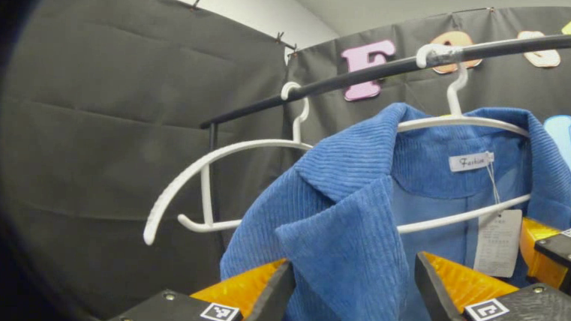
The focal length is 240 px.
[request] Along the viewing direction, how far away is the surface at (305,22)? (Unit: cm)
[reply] about 211.1 cm
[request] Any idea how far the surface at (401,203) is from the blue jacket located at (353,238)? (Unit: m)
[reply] about 0.093 m
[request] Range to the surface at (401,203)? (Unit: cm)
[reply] about 19.7 cm
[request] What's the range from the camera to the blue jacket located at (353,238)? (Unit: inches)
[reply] about 5.1 in
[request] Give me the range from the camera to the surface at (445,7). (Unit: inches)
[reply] about 66.3 in
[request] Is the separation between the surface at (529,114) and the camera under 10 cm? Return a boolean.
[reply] false
